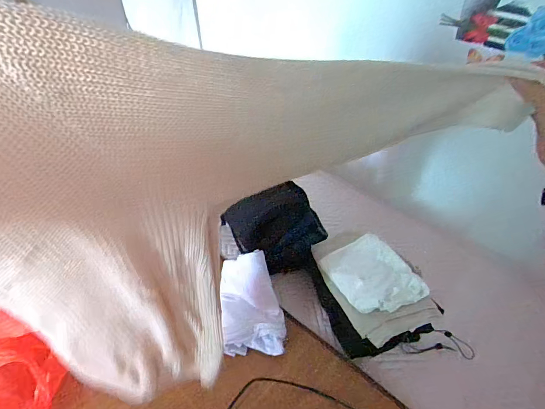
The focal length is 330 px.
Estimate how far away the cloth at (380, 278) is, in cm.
74.7
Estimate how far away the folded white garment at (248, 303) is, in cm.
76.3
